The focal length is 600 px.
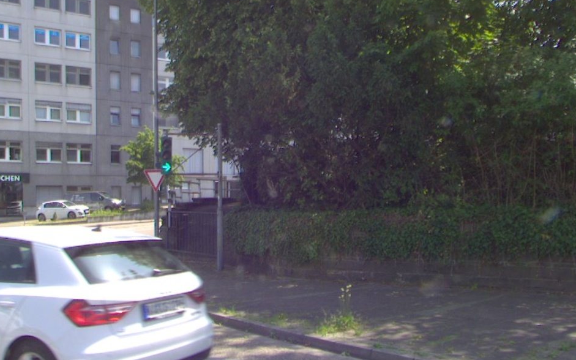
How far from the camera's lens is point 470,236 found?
430 inches

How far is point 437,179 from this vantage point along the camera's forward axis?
11.9 meters

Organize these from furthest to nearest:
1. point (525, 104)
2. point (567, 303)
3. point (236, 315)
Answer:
point (525, 104) > point (567, 303) > point (236, 315)

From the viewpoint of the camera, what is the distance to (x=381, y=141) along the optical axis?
43.4 feet

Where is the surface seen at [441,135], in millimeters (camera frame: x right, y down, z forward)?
(2747, -765, 11351)

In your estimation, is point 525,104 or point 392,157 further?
point 392,157

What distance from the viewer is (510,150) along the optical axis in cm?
1087

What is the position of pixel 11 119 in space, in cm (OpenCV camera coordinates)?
(-2275, -487, 4770)

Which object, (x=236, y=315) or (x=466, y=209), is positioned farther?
(x=466, y=209)

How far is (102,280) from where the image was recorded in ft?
13.5

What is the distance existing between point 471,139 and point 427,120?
82cm

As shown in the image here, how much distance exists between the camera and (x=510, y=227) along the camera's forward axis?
10.6 meters

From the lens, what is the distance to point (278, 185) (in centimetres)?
1336

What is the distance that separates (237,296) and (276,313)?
2.18 metres

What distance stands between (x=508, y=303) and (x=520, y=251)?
1306 mm

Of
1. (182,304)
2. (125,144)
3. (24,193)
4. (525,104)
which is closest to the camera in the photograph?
(182,304)

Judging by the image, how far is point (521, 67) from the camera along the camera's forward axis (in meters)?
11.5

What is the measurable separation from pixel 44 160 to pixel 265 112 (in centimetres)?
4201

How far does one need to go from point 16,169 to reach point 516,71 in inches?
1773

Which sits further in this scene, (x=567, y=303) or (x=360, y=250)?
(x=360, y=250)

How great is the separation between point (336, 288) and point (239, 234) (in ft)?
13.8

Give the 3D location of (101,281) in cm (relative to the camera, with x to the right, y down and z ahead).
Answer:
(-131, 69, 408)

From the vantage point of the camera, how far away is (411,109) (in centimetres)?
1103
